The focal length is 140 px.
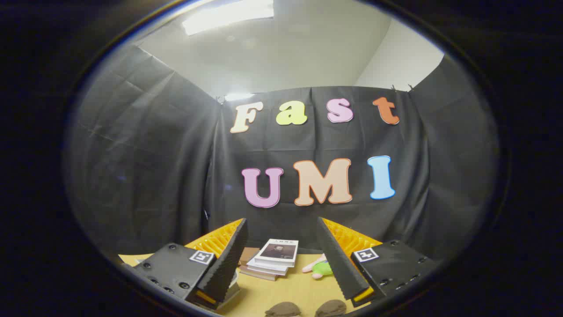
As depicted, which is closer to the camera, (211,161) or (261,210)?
(261,210)

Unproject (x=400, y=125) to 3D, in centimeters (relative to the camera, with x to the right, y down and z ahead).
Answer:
(80.4, -31.1, 73.0)

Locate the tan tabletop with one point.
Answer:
(281, 293)

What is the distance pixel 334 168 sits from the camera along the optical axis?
847mm

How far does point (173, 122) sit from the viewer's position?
2.540 ft

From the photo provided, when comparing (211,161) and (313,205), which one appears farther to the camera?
(211,161)

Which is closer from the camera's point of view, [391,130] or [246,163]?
[391,130]

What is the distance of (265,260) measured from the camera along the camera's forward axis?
18.01 inches

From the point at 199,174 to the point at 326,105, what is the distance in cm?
114.3

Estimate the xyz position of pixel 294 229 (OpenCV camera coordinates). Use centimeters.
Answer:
(5.9, 48.7, 84.8)

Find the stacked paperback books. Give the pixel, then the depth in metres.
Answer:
[272,260], 0.454 metres

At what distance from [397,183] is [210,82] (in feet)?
7.383

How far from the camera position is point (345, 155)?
0.841m

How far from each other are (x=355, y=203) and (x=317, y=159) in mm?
395

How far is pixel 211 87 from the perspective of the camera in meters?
1.486

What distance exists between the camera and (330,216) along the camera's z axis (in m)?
0.796

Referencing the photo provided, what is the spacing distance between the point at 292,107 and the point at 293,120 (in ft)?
0.472

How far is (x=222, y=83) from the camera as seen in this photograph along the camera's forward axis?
4.774ft

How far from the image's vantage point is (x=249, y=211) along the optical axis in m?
0.956
